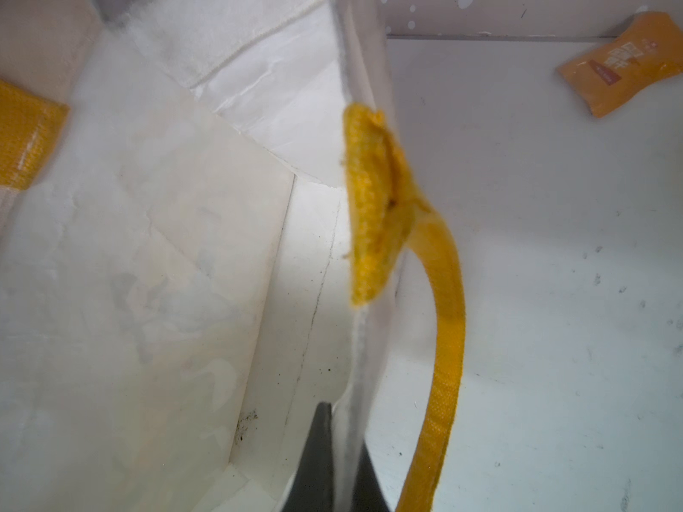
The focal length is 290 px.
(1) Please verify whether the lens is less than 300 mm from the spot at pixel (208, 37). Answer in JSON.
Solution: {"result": true}
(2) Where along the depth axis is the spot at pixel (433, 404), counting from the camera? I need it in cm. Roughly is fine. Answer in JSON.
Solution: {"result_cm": 10}
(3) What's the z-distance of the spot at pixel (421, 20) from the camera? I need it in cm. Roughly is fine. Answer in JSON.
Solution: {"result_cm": 35}
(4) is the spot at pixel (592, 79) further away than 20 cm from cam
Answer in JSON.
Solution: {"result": true}
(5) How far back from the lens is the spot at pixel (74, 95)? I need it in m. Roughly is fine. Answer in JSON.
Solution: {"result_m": 0.13}
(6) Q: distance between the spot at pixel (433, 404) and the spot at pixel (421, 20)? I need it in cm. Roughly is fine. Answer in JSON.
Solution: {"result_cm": 41}
